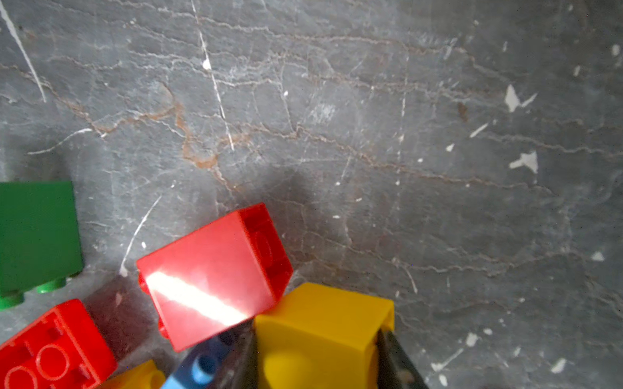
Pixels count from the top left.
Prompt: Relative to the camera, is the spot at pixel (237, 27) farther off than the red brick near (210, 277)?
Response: yes

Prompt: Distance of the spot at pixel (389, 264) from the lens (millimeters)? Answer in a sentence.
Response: The z-distance from the camera to the spot at pixel (389, 264) is 113 mm.

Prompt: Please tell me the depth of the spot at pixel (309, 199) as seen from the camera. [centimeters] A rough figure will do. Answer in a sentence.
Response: From the lens, the spot at pixel (309, 199) is about 11 cm away.

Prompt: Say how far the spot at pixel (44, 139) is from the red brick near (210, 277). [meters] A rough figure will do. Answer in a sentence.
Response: Going straight from the spot at pixel (44, 139) to the red brick near (210, 277) covers 0.11 m.

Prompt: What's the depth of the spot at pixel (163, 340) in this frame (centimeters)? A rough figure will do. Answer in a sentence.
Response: The distance between the lens and the spot at pixel (163, 340) is 13 cm.

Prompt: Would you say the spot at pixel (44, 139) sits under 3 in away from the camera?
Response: no

